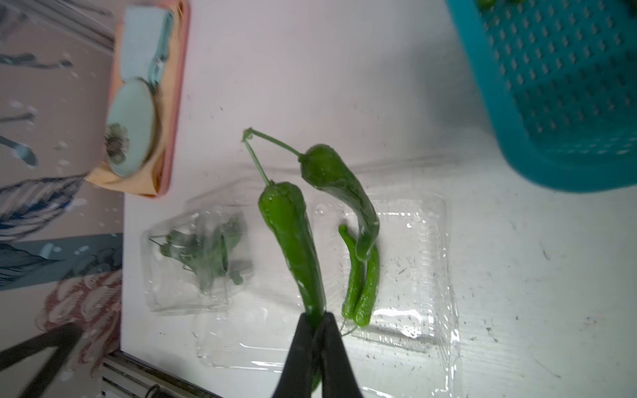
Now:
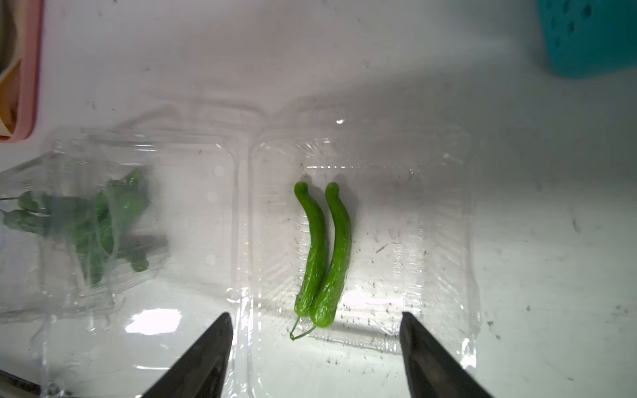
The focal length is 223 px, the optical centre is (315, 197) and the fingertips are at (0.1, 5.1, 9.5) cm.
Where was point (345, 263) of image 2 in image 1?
[375, 280]
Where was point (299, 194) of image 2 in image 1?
[342, 233]
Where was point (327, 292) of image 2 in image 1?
[363, 300]
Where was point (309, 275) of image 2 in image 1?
[351, 288]
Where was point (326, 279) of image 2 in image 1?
[362, 292]
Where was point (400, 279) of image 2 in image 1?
[417, 294]
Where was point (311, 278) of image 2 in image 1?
[352, 291]
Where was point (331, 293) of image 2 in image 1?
[366, 301]
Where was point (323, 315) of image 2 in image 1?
[362, 317]
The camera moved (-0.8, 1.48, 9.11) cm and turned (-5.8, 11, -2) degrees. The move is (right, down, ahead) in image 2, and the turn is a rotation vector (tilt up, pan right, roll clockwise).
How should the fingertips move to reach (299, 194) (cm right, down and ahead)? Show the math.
In image 1: (342, 233)
Lens distortion: small, but non-square pixels can throw off triangulation
Depth: about 18.4 cm
Right of the camera = (x - centre x) * depth / focal length = (299 - 315) * 18.4 / 223 = -1.3 cm
Down from the camera = (y - centre y) * depth / focal length = (194 - 197) * 18.4 / 223 = -0.2 cm
From the fingertips = (right, down, depth) - fingertips = (-1.3, -0.2, 18.4) - (0.1, 5.1, 9.5) = (-1.4, -5.3, 8.9) cm
Would the fingertips close on that exact spot? no
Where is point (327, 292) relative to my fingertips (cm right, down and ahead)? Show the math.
In image 1: (363, 300)
Lens distortion: small, but non-square pixels can throw off triangulation
Depth: about 16.7 cm
Right of the camera: about 0.9 cm
Down from the camera: about 6.6 cm
From the fingertips = (right, down, depth) - fingertips = (0.9, 6.6, 16.7) - (0.1, 5.1, 9.5) = (0.8, 1.5, 7.2) cm
Would the fingertips close on that exact spot? no
